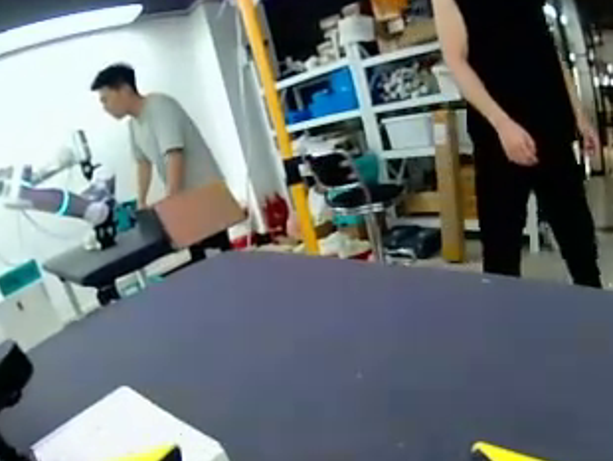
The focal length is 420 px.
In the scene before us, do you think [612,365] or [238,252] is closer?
[612,365]

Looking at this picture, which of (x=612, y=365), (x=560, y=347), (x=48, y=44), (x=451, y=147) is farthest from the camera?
(x=48, y=44)

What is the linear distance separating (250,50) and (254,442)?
3978 mm

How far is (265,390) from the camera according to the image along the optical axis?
431mm

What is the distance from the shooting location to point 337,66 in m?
2.920

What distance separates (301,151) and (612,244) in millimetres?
2431

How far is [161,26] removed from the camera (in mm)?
3556

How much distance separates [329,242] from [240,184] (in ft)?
4.647

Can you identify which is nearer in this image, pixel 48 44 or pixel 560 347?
pixel 560 347

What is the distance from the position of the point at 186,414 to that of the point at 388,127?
2.682 metres

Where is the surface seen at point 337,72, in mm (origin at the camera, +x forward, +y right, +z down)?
(3038, 225, -1230)

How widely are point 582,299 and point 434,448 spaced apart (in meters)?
0.298

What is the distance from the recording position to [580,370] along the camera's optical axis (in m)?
0.317

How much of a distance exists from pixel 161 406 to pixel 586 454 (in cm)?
45.0

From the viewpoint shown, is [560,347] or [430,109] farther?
[430,109]

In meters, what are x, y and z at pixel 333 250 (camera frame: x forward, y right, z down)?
(2.882, 0.186, 0.138)

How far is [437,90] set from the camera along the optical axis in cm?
262.6

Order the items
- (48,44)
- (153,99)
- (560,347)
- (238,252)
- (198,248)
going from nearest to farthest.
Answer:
(560,347), (238,252), (198,248), (153,99), (48,44)

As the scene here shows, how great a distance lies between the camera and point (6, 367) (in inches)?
9.26

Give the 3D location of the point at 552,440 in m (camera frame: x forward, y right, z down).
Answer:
(0.253, 0.195, 0.158)

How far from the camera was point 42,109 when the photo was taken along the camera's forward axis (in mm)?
2874

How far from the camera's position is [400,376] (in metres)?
0.396

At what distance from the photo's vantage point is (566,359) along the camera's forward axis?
0.341 meters
